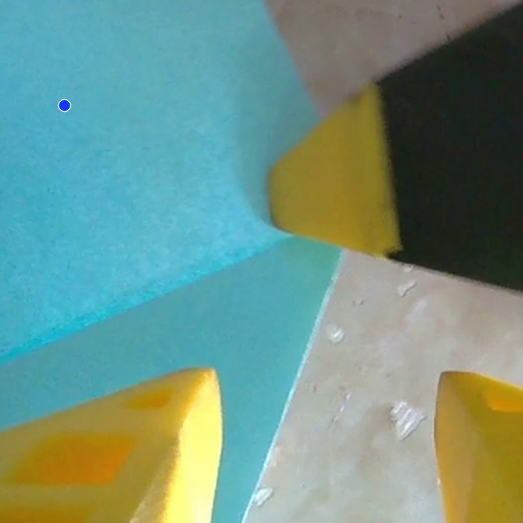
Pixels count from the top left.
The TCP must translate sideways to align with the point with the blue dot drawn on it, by 7 centimetres to the left.
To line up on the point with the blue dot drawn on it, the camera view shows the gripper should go up.
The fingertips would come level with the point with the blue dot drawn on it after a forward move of 8 centimetres.
